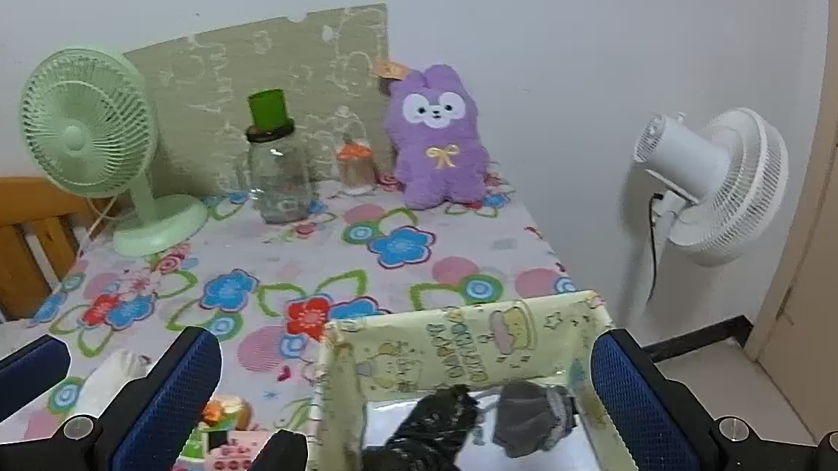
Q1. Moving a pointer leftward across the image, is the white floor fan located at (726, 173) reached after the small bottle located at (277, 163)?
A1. no

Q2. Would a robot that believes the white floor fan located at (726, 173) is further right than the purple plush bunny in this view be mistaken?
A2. no

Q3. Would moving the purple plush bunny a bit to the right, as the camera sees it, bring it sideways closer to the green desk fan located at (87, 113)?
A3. no

